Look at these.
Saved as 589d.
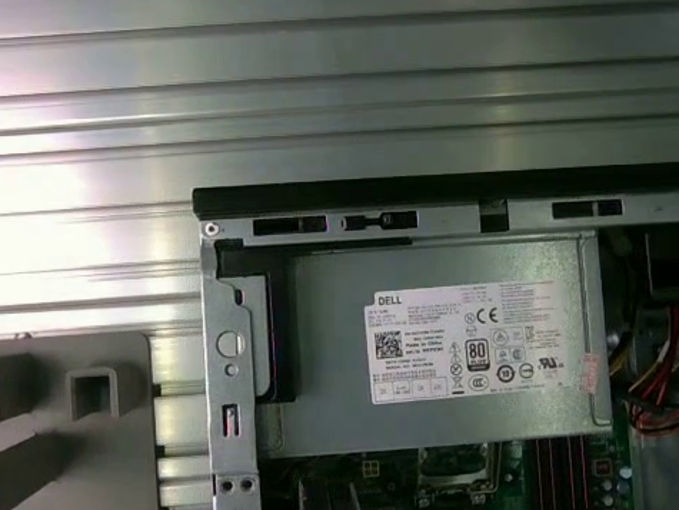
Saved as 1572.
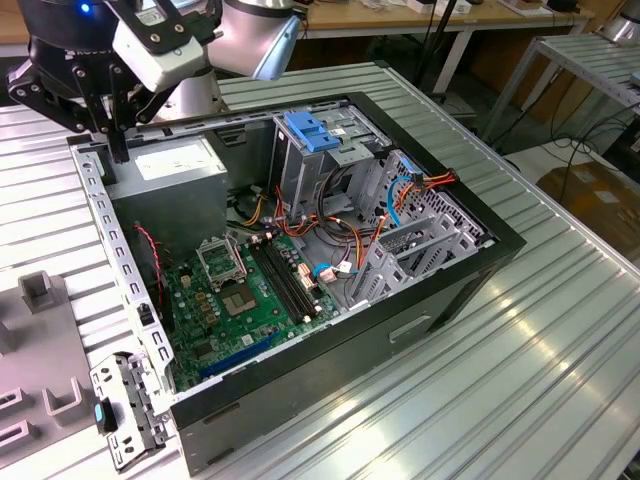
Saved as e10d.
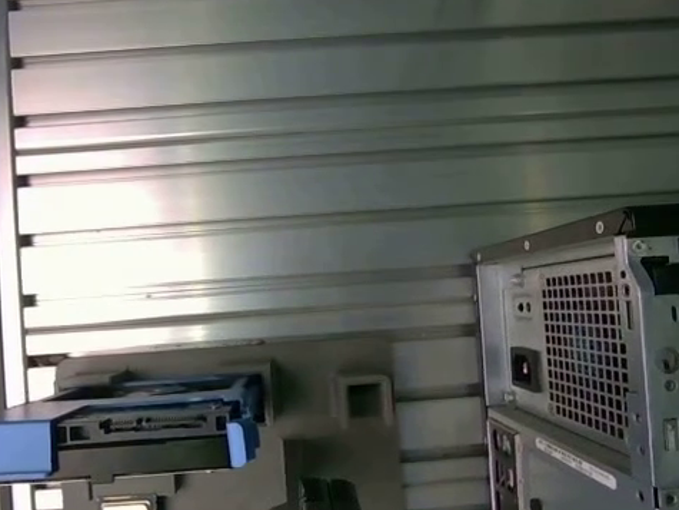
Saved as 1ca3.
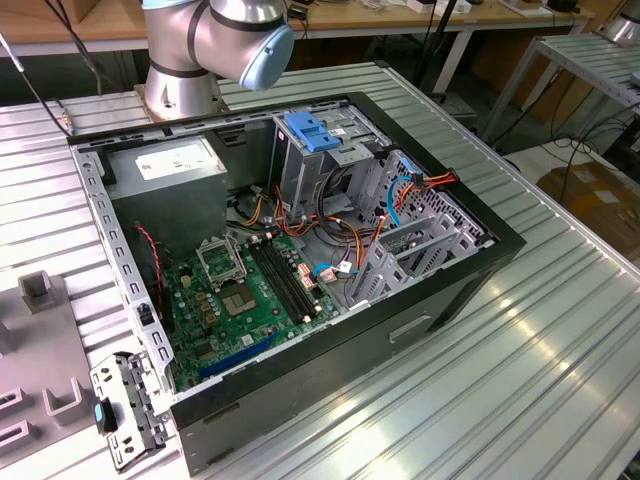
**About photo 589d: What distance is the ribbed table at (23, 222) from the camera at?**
about 36.1cm

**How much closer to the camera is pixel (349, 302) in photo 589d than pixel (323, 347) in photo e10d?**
15.0cm

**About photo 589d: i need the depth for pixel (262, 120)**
about 38.5cm

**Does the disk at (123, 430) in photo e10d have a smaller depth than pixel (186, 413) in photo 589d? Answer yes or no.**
yes

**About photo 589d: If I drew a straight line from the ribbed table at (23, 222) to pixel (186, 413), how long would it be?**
about 16.7cm

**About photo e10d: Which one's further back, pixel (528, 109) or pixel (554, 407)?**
pixel (528, 109)

